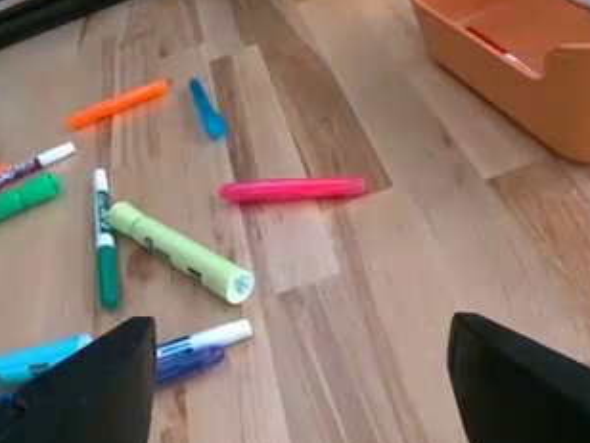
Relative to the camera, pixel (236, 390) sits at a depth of 28.3 centimetres.
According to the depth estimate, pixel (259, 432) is 26.5 centimetres from the camera.
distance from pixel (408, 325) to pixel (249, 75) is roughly 27.7 centimetres
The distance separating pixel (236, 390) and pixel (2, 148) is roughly 35.9 centimetres.
